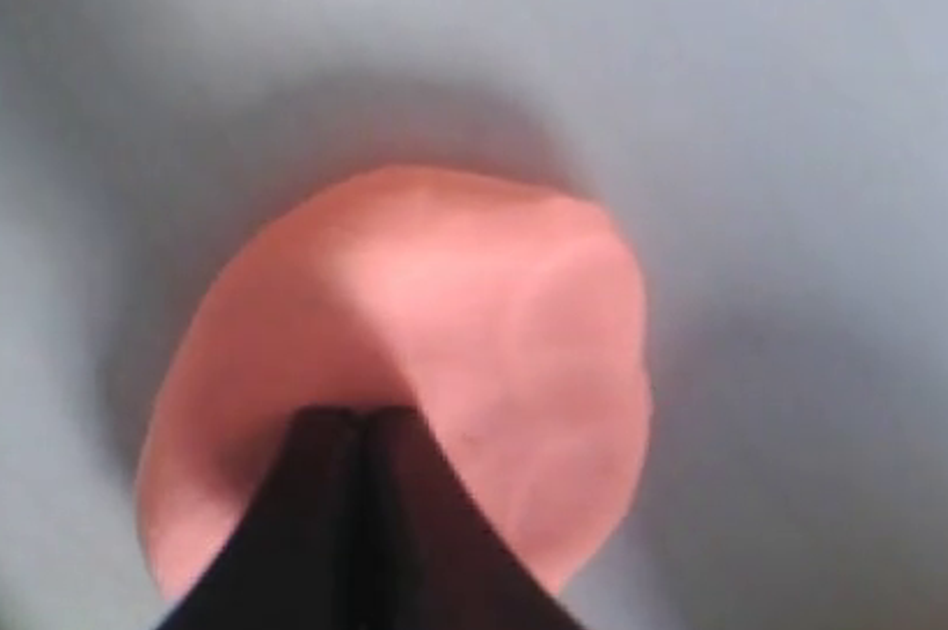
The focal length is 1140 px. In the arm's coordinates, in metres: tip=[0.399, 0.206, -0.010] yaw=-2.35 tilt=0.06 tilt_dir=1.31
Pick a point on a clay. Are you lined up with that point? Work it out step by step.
Clay: pixel (471, 299)
Going straight down, the gripper lands at: (368, 436)
Offset right in the image ~ 0.010 m
Offset up in the image ~ 0.023 m
Image right, in the arm's axes = (cos(yaw), sin(yaw)) = (cos(-2.35), sin(-2.35)) = (-0.703, -0.711)
Image up, in the arm's axes = (-sin(yaw), cos(yaw)) = (0.711, -0.703)
Move = offset right * image right + offset up * image up = 0.010 * (-0.703, -0.711) + 0.023 * (0.711, -0.703) = (0.009, -0.023) m
Goal = tip + move = (0.399, 0.206) + (0.009, -0.023) = (0.408, 0.183) m
Length of the move = sqrt(0.009**2 + (-0.023)**2) = 0.025 m
Lined up (within 0.02 m)? 0.025 >= 0.02, so no
